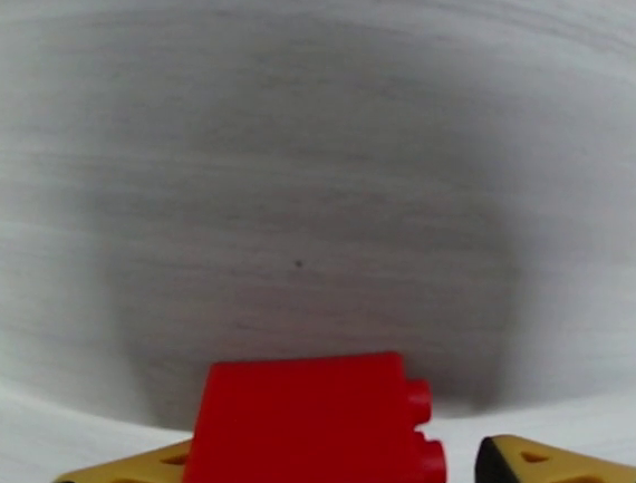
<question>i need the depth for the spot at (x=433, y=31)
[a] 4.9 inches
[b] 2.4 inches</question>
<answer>[b] 2.4 inches</answer>
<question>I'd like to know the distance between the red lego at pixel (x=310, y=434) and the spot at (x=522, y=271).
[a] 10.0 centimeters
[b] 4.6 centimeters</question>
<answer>[b] 4.6 centimeters</answer>
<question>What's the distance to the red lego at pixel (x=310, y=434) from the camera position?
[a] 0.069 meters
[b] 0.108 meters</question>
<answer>[a] 0.069 meters</answer>
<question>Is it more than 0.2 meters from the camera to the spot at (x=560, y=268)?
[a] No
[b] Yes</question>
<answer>[a] No</answer>
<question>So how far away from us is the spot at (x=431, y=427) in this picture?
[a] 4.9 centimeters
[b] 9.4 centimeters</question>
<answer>[b] 9.4 centimeters</answer>
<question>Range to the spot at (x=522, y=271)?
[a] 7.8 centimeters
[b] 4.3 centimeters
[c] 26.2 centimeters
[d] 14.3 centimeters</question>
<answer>[a] 7.8 centimeters</answer>
